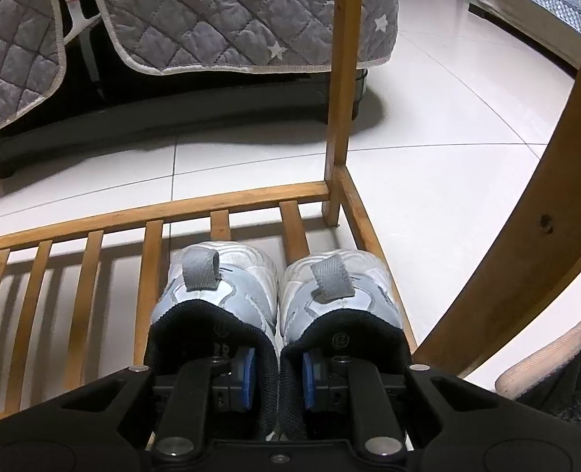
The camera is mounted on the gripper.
hey which is further back, pixel <412, 298> or pixel <461, 233>
Reply in plain English.
Pixel <461, 233> is further.
Give the depth of pixel <140, 315> relative to the camera. In millimeters, please. Reply in plain English.
258 millimeters.
Is pixel <442, 286> nearer than 150 millimeters to the camera or not? Answer yes or no.
no
